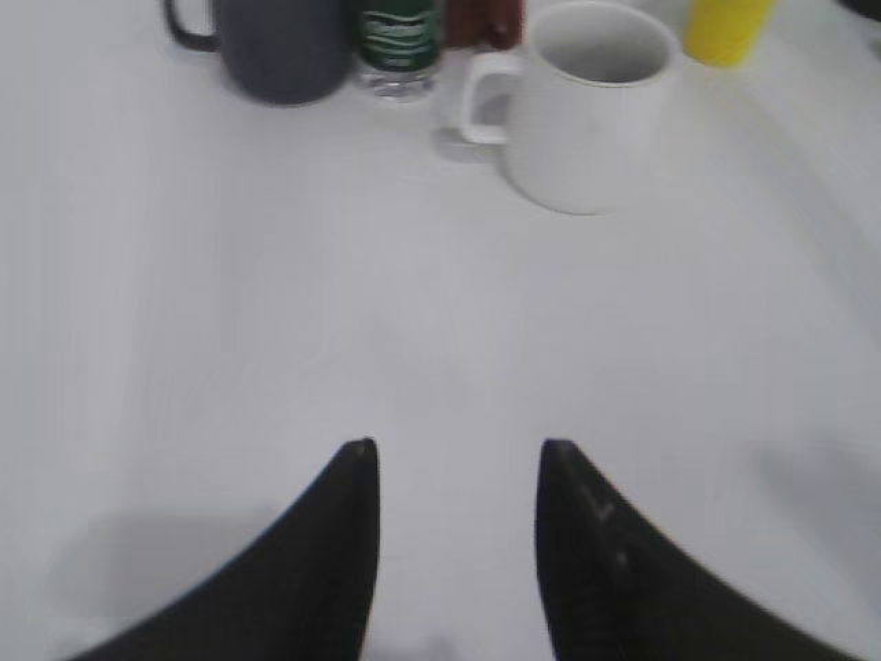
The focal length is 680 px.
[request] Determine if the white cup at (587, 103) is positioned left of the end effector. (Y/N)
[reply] N
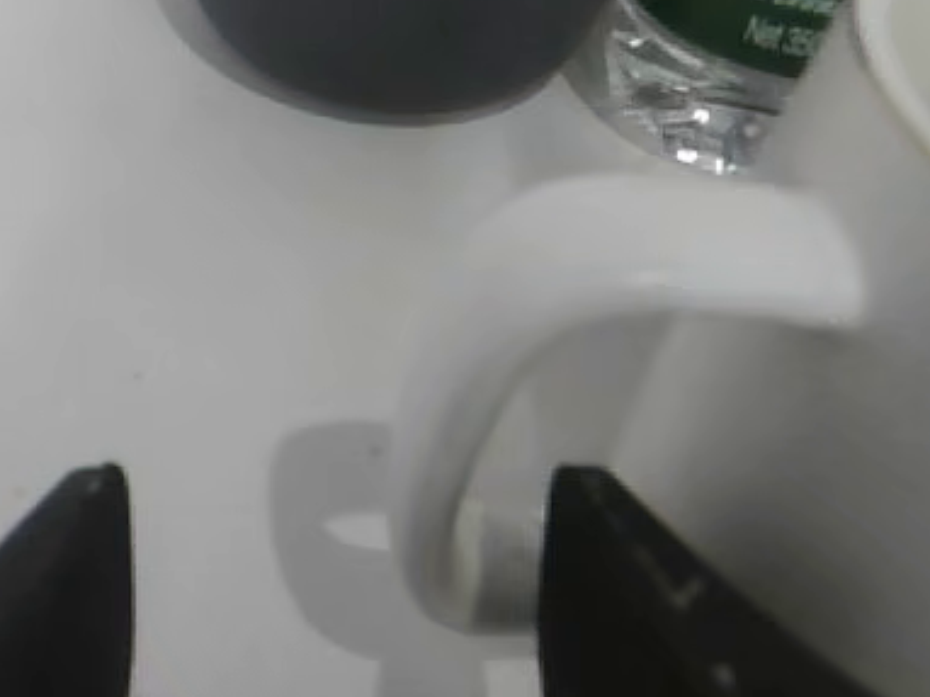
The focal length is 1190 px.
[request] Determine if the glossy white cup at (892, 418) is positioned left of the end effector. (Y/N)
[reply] N
